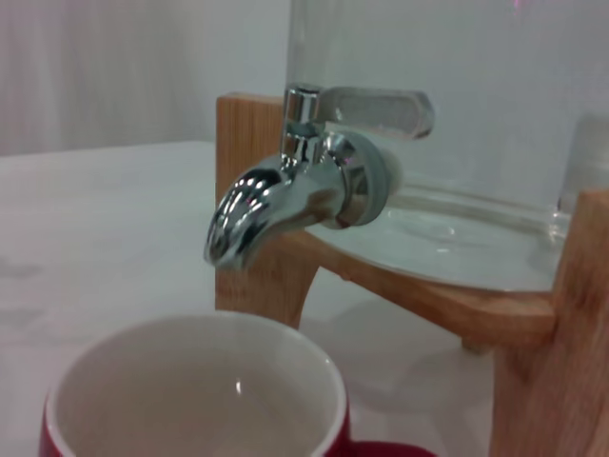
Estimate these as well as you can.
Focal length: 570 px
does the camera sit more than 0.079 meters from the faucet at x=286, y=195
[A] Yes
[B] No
[A]
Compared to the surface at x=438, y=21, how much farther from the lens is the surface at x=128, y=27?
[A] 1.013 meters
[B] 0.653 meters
[B]
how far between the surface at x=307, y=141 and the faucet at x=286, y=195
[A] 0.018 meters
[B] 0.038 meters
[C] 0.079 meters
[A]
